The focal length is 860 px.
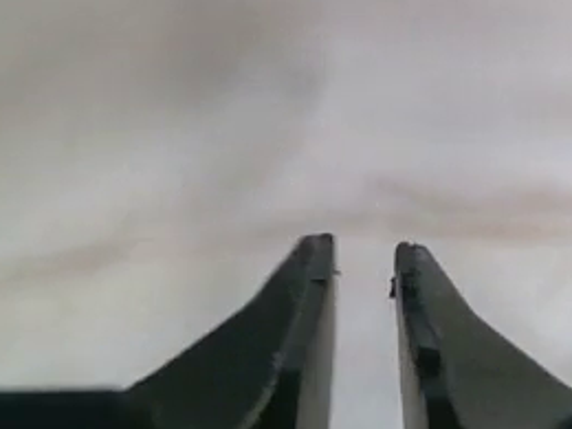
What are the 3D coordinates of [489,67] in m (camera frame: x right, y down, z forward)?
(0.048, -0.035, 0.197)

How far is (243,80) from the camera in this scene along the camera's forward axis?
18.8 cm

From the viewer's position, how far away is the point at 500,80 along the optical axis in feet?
0.66

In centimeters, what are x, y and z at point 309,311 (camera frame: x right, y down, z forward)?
(0.3, 1.2, 11.0)

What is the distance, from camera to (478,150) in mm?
206

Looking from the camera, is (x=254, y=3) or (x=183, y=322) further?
(x=183, y=322)

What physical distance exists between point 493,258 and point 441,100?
0.05 meters

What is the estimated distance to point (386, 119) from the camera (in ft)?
0.65

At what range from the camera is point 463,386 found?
0.09m

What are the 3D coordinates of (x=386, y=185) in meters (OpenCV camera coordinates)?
(0.024, -0.007, 0.206)

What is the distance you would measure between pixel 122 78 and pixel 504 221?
0.10 m

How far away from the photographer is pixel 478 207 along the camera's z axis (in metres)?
0.21

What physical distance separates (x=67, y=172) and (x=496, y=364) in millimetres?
124

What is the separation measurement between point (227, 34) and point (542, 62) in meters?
0.08

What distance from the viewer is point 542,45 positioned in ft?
0.65

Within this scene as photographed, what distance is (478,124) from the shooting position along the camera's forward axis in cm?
20.3

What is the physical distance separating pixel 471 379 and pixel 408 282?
3.5 cm

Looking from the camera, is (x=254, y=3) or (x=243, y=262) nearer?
(x=254, y=3)

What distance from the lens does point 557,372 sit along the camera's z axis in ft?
0.79

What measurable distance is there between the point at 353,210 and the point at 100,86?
65 millimetres
